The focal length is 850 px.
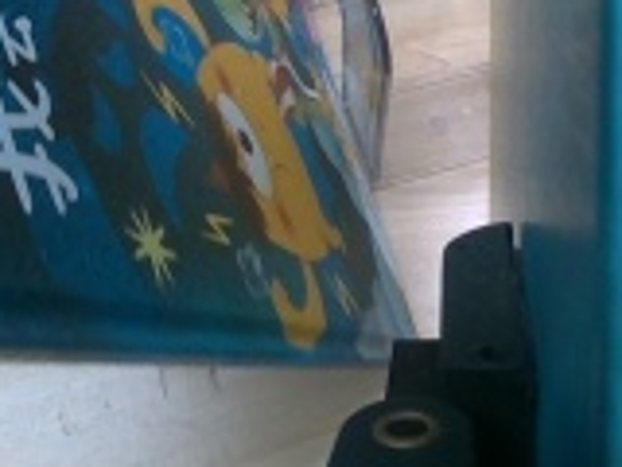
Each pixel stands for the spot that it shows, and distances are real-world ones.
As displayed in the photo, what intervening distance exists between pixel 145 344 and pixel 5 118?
5.3cm

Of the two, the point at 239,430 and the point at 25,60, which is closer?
the point at 25,60

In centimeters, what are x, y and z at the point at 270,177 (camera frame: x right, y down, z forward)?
(-1.2, -1.8, 28.3)

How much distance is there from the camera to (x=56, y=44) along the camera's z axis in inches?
7.80

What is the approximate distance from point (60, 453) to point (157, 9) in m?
0.201

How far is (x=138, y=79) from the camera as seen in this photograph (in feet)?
0.743

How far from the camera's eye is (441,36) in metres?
0.425

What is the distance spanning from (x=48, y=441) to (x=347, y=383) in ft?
0.409

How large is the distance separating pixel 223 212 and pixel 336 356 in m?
0.069

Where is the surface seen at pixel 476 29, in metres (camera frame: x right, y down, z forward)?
(0.085, -0.105, 0.426)

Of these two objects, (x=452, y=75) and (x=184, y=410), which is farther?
(x=452, y=75)

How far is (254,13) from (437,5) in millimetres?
130

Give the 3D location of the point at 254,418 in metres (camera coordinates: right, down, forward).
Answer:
(-0.023, 0.080, 0.373)

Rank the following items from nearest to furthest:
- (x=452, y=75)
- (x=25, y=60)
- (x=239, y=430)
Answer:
(x=25, y=60) < (x=239, y=430) < (x=452, y=75)

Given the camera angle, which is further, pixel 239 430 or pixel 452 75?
pixel 452 75

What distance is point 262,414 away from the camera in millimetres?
373

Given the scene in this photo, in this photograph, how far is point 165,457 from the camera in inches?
14.51

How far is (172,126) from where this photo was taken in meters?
0.234

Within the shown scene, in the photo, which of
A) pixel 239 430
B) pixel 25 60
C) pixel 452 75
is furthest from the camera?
pixel 452 75

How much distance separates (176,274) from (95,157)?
0.032 meters

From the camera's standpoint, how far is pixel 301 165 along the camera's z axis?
31.6cm

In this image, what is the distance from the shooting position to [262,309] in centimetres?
24.0

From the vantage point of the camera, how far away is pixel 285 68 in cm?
34.3
